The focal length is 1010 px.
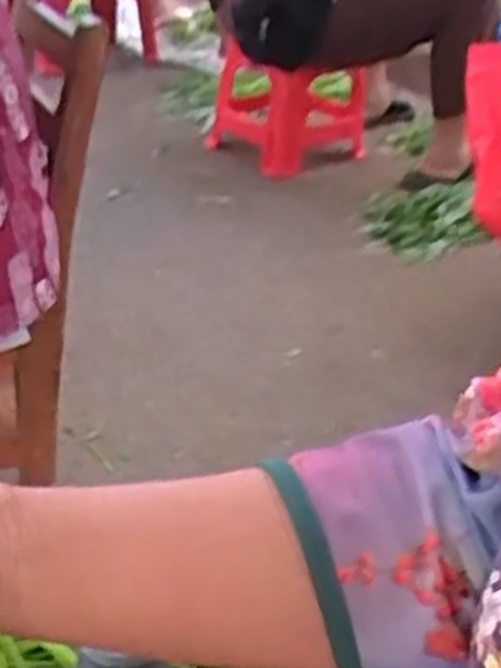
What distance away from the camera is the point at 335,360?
167.0 centimetres

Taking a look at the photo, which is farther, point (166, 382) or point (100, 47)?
point (166, 382)

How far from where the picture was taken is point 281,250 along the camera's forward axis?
203.3 centimetres

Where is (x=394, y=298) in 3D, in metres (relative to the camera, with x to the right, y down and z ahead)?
(0.252, -0.057, 1.867)

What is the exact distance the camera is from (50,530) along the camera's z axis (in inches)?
13.94

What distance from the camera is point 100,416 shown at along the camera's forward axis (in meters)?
1.427

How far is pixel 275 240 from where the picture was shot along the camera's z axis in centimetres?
208.3

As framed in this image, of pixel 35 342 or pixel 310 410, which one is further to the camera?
pixel 310 410

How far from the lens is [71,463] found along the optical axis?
129.8 centimetres

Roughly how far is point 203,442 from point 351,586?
1.072 meters

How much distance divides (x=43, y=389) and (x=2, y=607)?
2.514ft

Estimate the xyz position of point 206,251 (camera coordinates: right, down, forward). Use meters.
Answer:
(-0.086, -0.152, 1.977)

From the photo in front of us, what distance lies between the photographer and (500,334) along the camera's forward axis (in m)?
1.726

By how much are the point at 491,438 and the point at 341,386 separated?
4.135ft

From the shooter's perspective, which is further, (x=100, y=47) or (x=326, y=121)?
(x=326, y=121)

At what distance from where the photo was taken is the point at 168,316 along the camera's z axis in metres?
1.720

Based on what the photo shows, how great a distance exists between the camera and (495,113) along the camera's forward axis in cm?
154.3

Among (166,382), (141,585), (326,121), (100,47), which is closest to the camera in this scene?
(141,585)

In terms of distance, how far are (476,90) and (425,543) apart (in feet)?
4.228

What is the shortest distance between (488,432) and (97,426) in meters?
1.092

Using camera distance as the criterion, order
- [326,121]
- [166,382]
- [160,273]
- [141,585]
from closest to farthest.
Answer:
[141,585]
[166,382]
[160,273]
[326,121]

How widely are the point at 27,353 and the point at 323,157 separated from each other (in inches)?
61.33

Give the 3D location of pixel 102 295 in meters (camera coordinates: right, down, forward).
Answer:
(-0.246, -0.062, 1.696)
